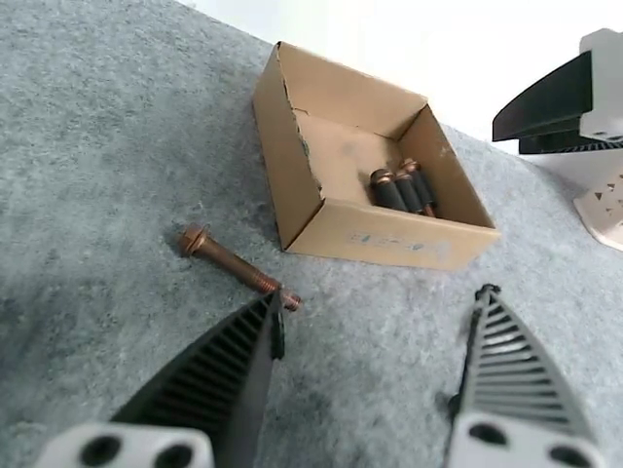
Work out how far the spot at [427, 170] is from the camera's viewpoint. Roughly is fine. 38 centimeters from the camera.
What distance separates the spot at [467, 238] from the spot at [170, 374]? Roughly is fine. Somewhere around 25 centimeters.
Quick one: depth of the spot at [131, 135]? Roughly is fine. Its depth is about 27 centimeters.
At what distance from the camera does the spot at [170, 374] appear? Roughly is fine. It's about 9 centimeters away.
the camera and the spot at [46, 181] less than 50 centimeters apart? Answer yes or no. Yes.
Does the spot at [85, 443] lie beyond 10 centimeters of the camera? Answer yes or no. No.
